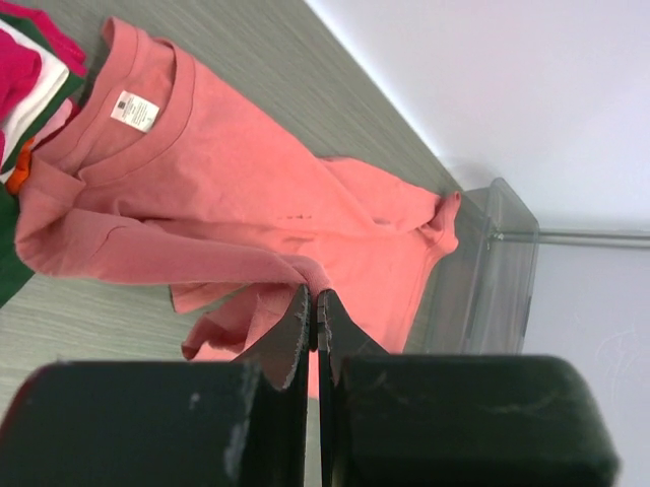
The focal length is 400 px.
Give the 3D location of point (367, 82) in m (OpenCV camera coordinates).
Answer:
(0.059, -0.236, 0.574)

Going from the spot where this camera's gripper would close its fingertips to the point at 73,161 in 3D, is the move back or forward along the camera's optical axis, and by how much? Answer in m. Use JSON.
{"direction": "forward", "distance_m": 0.153}

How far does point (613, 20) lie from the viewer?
15.77 inches

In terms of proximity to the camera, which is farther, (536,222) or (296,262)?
(536,222)

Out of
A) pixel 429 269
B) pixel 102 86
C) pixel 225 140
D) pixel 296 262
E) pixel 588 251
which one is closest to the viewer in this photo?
pixel 296 262

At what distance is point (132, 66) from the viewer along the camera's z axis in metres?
0.324

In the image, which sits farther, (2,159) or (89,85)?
(89,85)

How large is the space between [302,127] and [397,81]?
0.193 metres

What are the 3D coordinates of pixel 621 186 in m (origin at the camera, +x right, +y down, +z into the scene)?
(0.491, -0.099, 0.656)

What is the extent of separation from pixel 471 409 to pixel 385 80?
0.619 m

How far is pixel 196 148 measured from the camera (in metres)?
0.370

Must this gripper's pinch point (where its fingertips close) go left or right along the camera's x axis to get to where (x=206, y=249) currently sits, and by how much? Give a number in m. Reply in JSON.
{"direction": "left", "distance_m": 0.051}

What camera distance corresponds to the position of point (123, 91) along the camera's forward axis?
0.324 m

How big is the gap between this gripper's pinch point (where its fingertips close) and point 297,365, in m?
0.074

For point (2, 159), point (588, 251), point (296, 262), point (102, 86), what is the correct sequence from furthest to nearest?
point (588, 251), point (102, 86), point (2, 159), point (296, 262)

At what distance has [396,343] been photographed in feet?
2.170

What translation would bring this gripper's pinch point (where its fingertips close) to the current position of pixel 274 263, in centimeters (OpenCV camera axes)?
(-1.7, -1.1, 1.2)

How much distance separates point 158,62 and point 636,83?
52.3 cm

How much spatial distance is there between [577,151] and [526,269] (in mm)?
358

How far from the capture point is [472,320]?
0.861m

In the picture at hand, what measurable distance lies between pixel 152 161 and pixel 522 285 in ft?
2.702

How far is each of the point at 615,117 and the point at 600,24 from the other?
0.523 ft

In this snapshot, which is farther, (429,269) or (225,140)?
(429,269)

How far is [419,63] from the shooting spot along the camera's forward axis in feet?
1.767

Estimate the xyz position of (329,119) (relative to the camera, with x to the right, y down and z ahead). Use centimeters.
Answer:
(0.5, -16.6, 52.3)

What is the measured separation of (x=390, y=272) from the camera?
642 mm

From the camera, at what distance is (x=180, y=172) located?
1.179 feet
